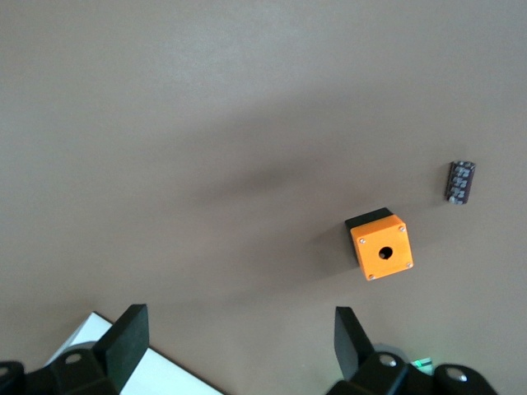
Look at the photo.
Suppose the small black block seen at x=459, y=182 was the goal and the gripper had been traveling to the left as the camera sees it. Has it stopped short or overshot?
overshot

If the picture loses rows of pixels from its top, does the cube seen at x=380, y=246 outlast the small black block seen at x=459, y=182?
yes

